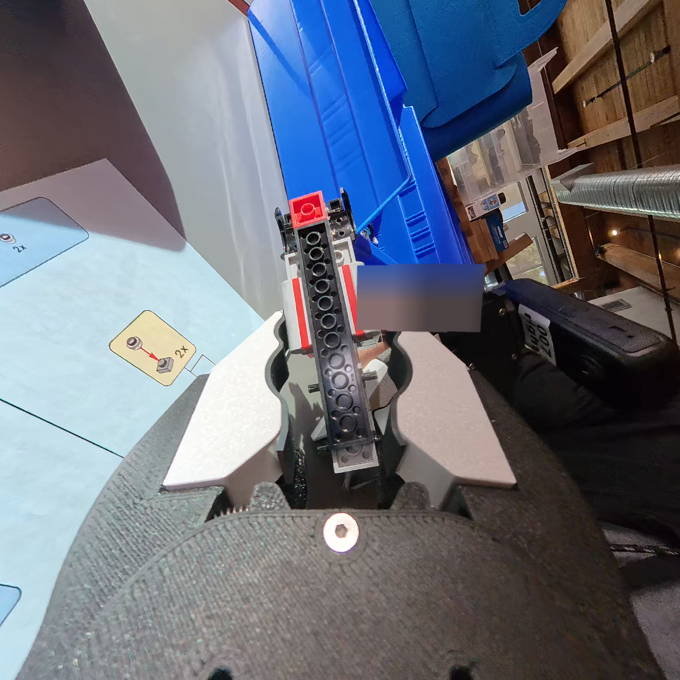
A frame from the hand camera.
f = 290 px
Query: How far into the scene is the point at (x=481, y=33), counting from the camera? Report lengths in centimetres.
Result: Approximately 41.0 cm
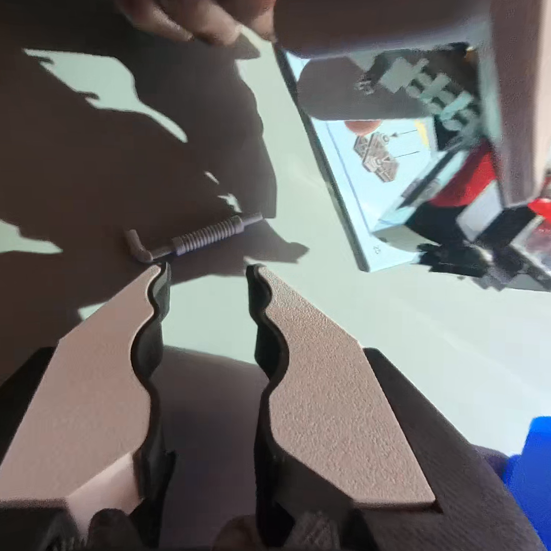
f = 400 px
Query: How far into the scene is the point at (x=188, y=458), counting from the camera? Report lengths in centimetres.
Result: Approximately 13.7 cm
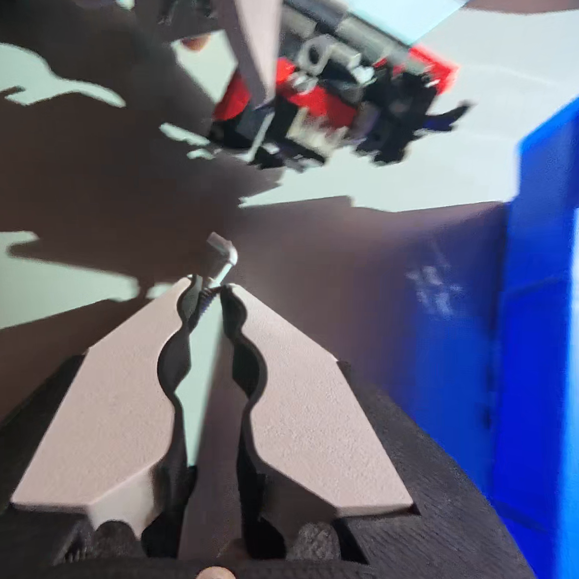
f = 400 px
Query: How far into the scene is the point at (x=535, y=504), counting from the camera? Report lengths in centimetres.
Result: Approximately 13.3 cm
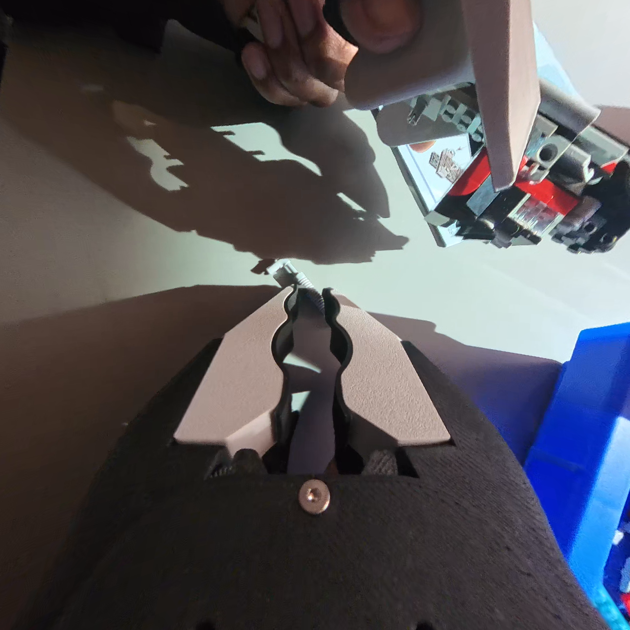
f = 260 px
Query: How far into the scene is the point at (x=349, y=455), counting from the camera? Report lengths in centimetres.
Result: Approximately 14.5 cm
